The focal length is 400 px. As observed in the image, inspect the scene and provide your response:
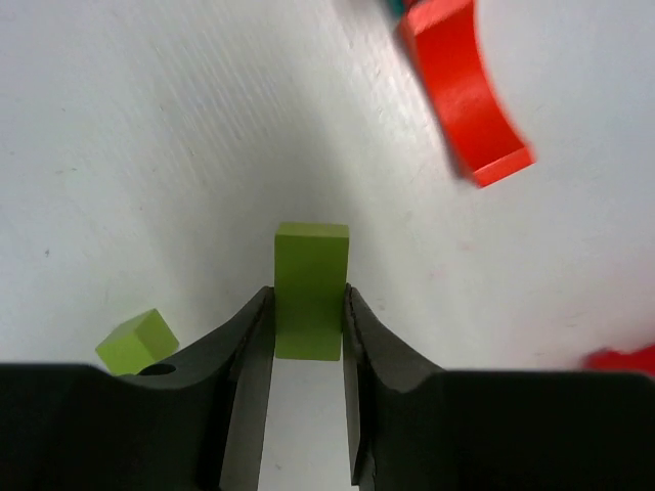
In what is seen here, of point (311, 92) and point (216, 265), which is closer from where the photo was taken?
point (311, 92)

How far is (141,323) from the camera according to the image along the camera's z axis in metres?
0.207

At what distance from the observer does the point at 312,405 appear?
0.786 feet

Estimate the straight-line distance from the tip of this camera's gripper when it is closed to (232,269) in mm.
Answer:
77

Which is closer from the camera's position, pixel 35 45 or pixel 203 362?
pixel 203 362

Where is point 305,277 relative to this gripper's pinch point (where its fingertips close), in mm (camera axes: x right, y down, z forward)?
(-1, -8, -14)

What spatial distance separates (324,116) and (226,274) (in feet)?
0.314

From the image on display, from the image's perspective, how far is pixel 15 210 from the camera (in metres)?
0.205

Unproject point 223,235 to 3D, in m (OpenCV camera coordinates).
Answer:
(-0.054, -0.008, 0.206)

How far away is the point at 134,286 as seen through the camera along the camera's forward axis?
217 mm

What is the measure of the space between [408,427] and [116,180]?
0.199 metres

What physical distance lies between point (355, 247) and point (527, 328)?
106mm

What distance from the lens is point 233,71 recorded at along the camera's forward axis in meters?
0.180

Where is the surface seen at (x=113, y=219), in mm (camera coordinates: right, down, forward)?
(-111, -17, 205)

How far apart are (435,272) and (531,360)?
0.079 metres

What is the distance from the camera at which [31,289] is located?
220mm

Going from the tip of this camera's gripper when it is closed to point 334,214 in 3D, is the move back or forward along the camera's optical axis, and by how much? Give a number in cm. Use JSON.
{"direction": "forward", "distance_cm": 5.1}

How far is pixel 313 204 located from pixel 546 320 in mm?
141

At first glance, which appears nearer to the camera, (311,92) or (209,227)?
(311,92)

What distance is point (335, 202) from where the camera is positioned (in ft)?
0.652

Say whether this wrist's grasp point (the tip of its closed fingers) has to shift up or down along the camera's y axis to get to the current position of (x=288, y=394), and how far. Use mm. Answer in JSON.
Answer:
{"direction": "down", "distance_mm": 68}

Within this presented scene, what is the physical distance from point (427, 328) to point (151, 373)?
0.568ft

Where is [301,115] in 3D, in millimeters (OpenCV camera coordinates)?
(-12, -63, 186)

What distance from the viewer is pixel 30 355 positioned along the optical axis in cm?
23.4

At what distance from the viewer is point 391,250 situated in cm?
20.6

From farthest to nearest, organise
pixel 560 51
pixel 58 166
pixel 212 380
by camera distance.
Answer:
pixel 58 166 → pixel 560 51 → pixel 212 380

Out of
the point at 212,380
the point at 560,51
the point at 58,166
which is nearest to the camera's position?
the point at 212,380
